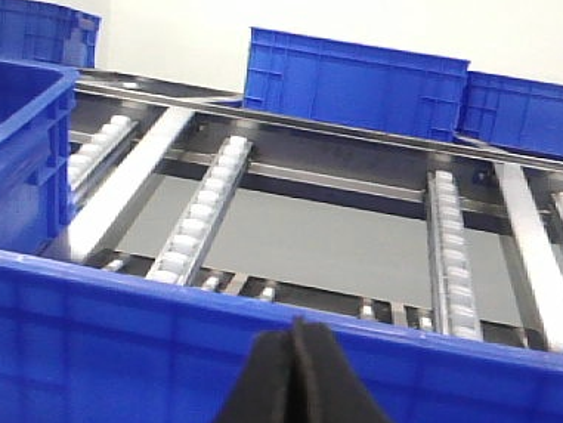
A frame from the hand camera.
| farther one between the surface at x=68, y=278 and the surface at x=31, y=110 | the surface at x=31, y=110 |
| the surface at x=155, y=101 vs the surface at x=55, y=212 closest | the surface at x=55, y=212 |
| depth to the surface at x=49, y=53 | 73in |
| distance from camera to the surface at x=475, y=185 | 42in |
